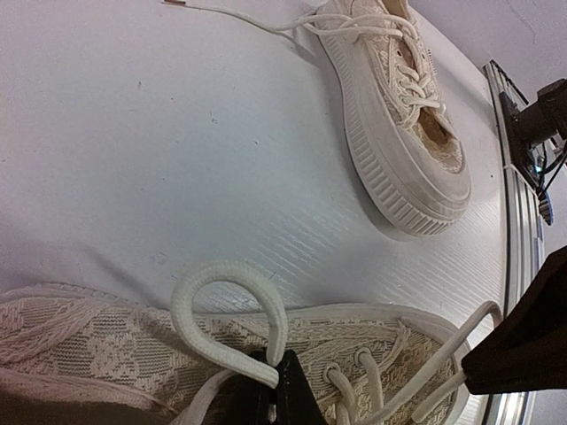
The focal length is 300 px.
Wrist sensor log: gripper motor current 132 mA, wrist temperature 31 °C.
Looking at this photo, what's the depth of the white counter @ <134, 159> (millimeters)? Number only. 151
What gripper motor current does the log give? 132 mA
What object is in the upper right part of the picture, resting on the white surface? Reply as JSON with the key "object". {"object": "shoe"}
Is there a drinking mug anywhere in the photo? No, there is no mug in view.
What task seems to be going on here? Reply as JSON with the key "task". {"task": "tying a shoelace"}
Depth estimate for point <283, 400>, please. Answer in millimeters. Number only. 64
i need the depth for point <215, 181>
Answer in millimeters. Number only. 166
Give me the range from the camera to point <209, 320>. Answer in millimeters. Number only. 95
